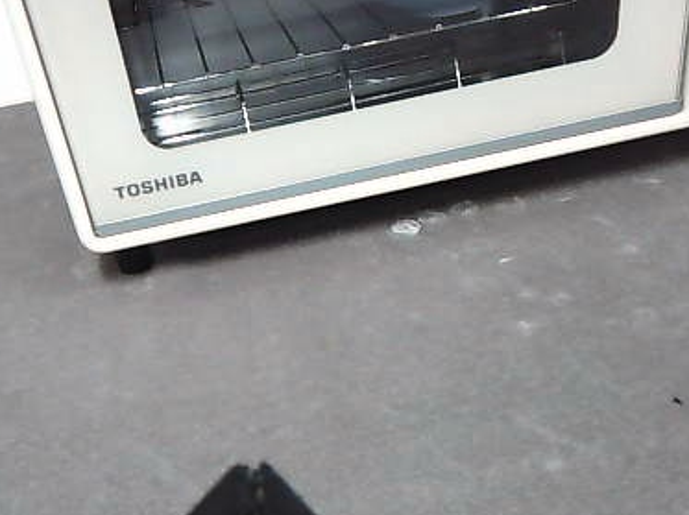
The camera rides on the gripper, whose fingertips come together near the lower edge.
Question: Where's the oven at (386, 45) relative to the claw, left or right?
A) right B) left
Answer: A

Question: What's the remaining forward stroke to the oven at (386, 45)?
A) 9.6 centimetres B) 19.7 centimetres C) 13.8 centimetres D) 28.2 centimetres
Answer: D

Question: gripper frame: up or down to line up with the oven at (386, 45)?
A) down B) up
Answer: B

